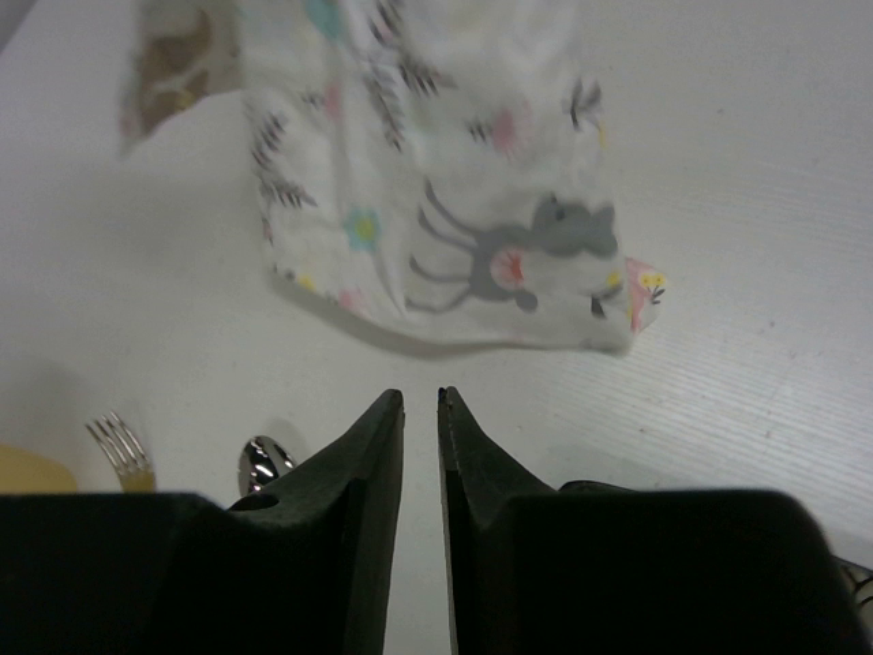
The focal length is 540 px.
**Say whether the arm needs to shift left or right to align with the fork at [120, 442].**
Left

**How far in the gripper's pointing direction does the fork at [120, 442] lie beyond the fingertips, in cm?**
About 9.1 centimetres

